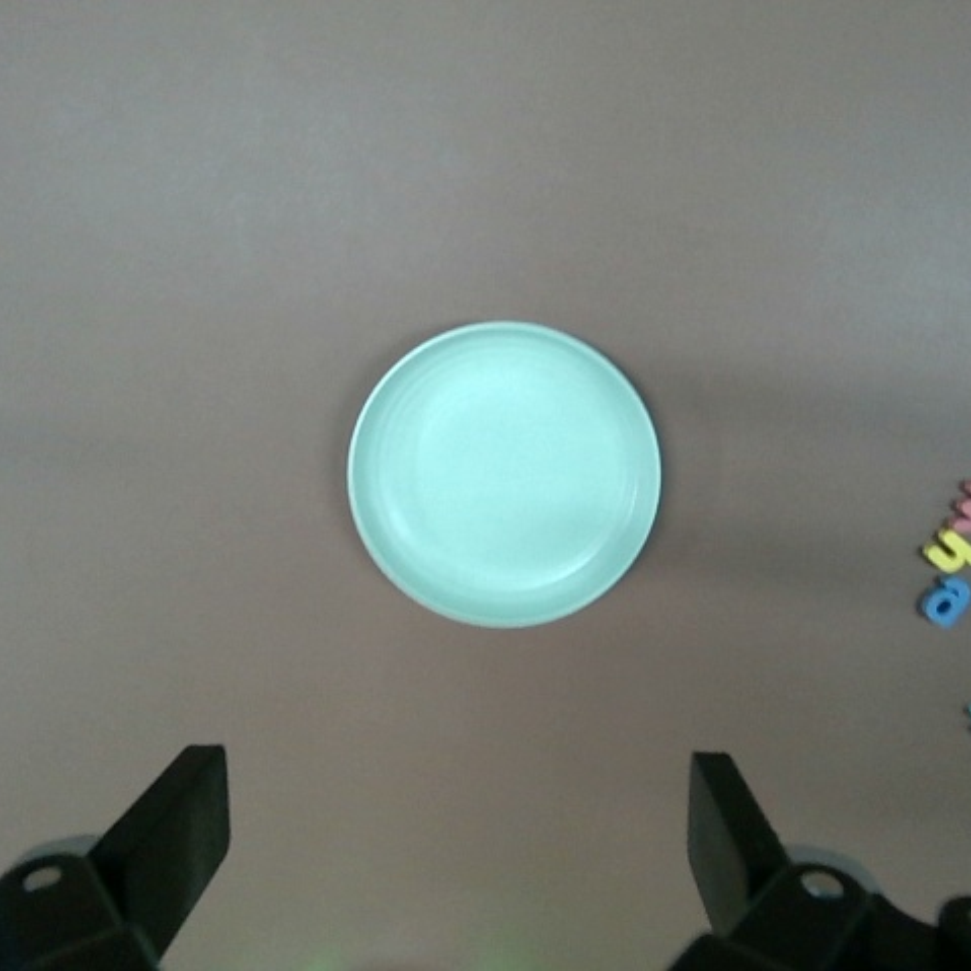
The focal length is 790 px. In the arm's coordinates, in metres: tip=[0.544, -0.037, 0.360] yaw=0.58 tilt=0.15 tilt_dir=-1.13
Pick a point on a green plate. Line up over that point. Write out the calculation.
Green plate: pixel (505, 453)
Going straight down, the gripper lands at: (504, 457)
Offset right in the image ≈ 0.002 m
Offset up in the image ≈ 0.003 m
Image right, in the arm's axes = (cos(yaw), sin(yaw)) = (cos(0.58), sin(0.58)) = (0.836, 0.548)
Image up, in the arm's axes = (-sin(yaw), cos(yaw)) = (-0.548, 0.836)
Move = offset right × image right + offset up × image up = 0.002 × (0.836, 0.548) + 0.003 × (-0.548, 0.836) = (0.000, 0.004) m
Target = tip + move = (0.544, -0.037) + (0.000, 0.004) = (0.544, -0.033) m
Length of the move = √(0.000² + 0.004²) = 0.004 m
Lined up already (within 0.02 m)? 0.004 < 0.02, so yes
